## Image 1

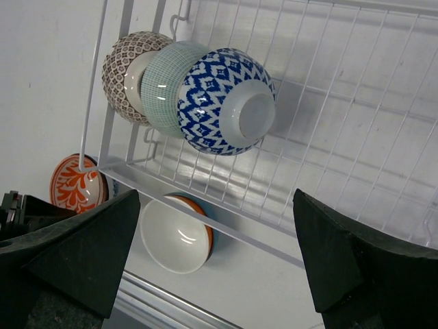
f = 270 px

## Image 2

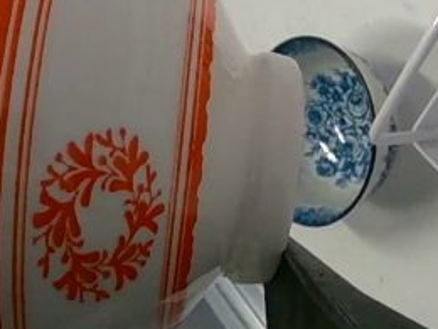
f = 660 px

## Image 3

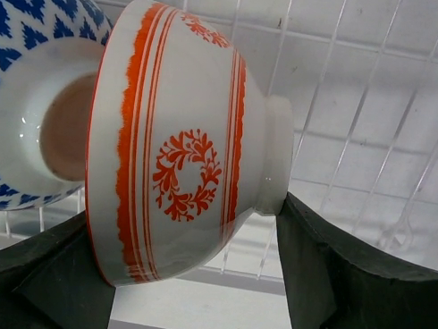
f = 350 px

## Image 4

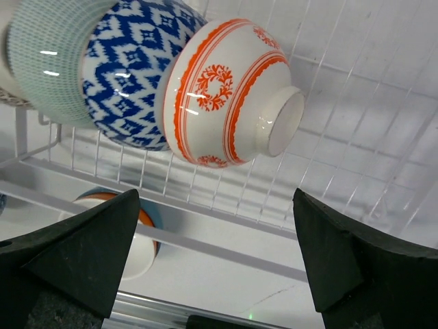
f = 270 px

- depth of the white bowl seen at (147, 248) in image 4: 0.326 metres.
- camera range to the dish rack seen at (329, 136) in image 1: 0.337 metres.
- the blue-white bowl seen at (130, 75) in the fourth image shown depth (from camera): 0.155 metres.
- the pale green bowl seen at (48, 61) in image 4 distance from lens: 0.160 metres.
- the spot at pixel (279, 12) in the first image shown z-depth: 0.336 metres.
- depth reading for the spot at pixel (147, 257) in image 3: 0.105 metres.
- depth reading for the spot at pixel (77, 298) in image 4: 0.090 metres.
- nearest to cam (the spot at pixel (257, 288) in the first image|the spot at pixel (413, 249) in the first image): The spot at pixel (413, 249) in the first image.
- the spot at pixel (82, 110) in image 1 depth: 0.504 metres.
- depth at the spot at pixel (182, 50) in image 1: 0.271 metres.
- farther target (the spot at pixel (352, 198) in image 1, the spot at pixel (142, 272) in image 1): The spot at pixel (142, 272) in image 1.
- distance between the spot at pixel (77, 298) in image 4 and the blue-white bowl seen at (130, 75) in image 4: 0.116 metres.
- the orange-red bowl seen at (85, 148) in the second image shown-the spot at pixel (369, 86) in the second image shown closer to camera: The orange-red bowl seen at (85, 148) in the second image shown.
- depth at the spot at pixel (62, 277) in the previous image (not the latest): 0.086 metres.
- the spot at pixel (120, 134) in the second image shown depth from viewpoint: 0.097 metres.
